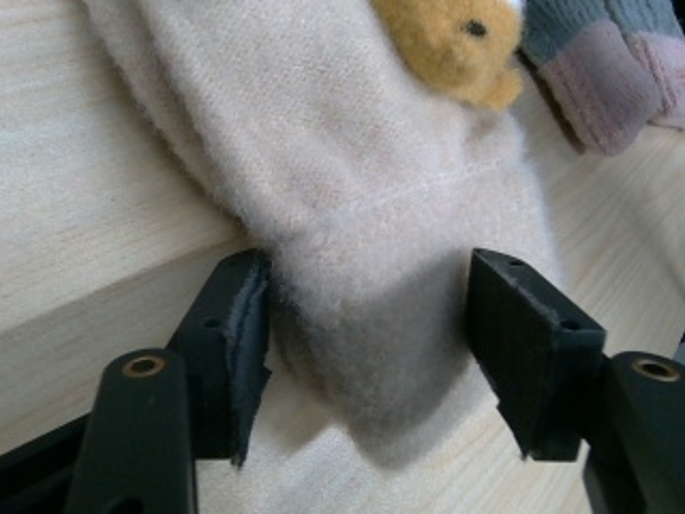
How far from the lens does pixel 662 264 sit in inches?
9.56

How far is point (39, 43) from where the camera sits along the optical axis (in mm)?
93

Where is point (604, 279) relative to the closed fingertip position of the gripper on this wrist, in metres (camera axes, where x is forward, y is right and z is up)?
(0.092, 0.107, -0.003)

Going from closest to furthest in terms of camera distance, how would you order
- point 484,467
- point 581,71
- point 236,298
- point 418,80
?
point 236,298, point 418,80, point 484,467, point 581,71

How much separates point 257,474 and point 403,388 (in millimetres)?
38

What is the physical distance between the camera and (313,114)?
8.9cm

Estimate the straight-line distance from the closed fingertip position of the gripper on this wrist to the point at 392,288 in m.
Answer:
0.024

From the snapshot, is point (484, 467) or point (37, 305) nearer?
point (37, 305)

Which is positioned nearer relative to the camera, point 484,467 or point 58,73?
point 58,73

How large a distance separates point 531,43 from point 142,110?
0.166 m

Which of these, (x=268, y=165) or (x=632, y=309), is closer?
(x=268, y=165)

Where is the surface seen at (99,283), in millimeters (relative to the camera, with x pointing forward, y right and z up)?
(89, -48, -5)

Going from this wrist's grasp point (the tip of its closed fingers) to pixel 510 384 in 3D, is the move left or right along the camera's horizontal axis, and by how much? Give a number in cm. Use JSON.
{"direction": "right", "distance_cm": 2.2}

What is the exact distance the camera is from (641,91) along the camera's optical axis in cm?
21.8

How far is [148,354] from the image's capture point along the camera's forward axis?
0.210ft

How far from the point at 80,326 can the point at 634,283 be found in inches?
9.03

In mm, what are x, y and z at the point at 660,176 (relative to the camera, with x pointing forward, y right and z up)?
(270, 181, 46)

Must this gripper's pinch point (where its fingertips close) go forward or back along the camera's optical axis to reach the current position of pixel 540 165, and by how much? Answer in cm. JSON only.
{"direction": "forward", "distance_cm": 8.3}

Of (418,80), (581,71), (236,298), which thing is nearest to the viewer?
(236,298)

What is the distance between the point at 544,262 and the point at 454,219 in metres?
0.039

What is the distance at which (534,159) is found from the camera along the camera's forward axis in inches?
7.63

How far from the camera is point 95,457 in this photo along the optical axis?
4.7 cm

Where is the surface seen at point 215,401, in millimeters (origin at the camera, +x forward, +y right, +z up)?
(67, -19, -21)

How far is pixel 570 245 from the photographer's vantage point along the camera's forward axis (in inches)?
7.65

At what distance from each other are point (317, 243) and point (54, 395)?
2.16 inches

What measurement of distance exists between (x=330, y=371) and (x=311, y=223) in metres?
0.028

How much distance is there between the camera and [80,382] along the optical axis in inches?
3.30
